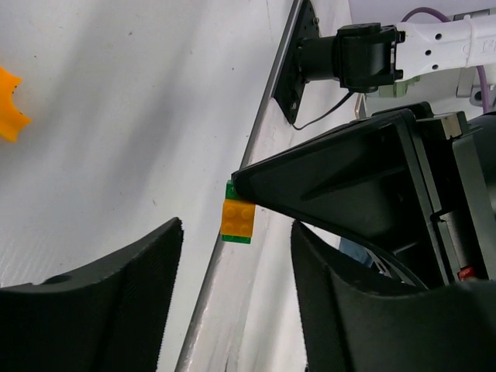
[request] Which sideways direction, as seen in the image, moves the gripper toward the small orange plastic brick at (12, 120)?
[reply] left
[request] On the image's horizontal axis, does the small orange lego brick at (238, 212) fall left or right of the small orange plastic brick at (12, 120)?
[reply] right
[request] Which direction on screen, down or up, brings the small orange lego brick at (238, 212) to the small orange plastic brick at (12, 120)?
[reply] up
